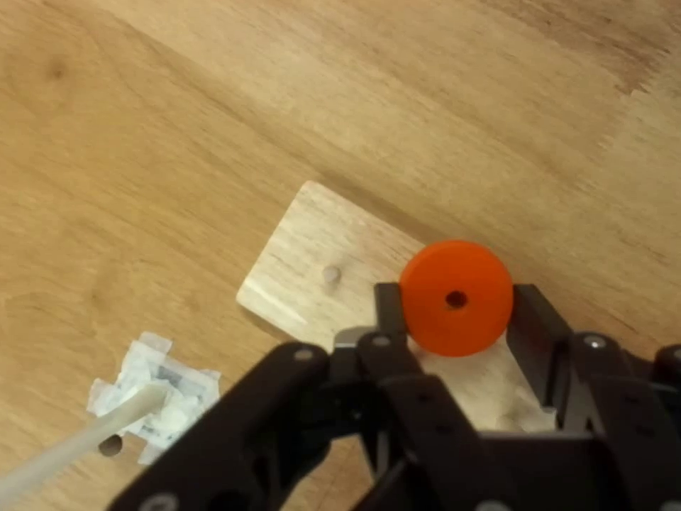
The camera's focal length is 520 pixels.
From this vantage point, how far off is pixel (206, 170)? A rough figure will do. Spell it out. Two hundred eleven millimetres.
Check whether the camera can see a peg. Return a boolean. True
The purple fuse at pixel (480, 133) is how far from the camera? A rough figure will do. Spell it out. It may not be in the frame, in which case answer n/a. n/a
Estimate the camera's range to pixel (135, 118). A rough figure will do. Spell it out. Two hundred fifteen millimetres.
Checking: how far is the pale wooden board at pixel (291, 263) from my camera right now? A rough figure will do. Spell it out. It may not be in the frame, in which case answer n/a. One hundred ninety-three millimetres.
